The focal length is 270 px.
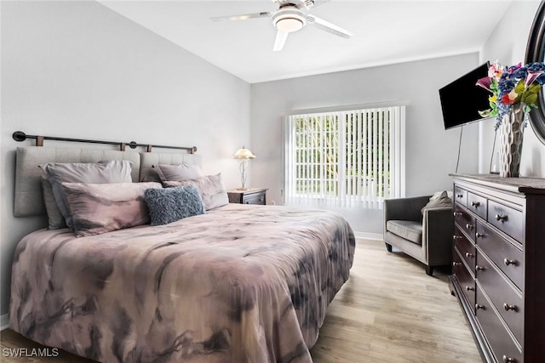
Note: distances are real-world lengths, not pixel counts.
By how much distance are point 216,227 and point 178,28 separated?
7.99ft

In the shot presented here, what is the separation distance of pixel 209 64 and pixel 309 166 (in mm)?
2308

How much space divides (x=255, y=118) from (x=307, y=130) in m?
1.10

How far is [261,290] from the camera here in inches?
46.3

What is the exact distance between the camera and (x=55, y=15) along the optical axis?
2.28m

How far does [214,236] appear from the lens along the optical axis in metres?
1.77

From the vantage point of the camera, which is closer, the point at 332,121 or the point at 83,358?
the point at 83,358

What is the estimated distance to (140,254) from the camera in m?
1.45

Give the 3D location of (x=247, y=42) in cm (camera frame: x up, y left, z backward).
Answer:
(177, 32, -344)

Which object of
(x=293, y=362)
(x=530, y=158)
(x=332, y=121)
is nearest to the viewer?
(x=293, y=362)

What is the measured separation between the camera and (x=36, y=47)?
7.10 feet

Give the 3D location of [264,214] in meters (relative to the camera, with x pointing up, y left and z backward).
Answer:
(-0.32, 0.08, -2.59)

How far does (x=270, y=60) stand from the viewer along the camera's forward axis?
4070 mm

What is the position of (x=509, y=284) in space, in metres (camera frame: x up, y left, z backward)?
(-0.47, -1.07, -1.23)

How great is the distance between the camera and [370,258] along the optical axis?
3.48 meters

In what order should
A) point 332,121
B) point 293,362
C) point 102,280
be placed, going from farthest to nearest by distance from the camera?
point 332,121
point 102,280
point 293,362

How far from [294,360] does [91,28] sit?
10.4 ft

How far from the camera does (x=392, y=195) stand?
416 centimetres

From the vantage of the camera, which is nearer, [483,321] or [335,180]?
[483,321]

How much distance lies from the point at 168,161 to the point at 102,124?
0.77 metres

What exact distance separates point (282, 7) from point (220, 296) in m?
2.10

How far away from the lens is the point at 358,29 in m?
3.10
